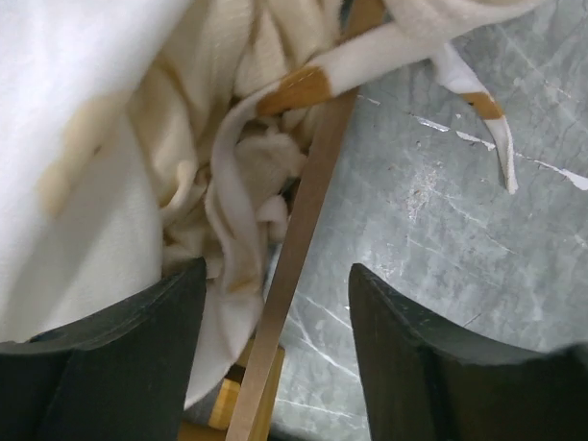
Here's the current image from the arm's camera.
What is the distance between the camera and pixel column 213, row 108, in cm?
12.0 centimeters.
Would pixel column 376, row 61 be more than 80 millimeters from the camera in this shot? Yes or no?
Yes.
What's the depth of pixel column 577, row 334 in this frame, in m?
0.234 meters.
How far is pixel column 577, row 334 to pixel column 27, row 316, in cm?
28.8 centimeters.
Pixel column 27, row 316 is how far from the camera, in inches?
3.6 inches.
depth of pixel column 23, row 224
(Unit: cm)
8.0 centimeters.
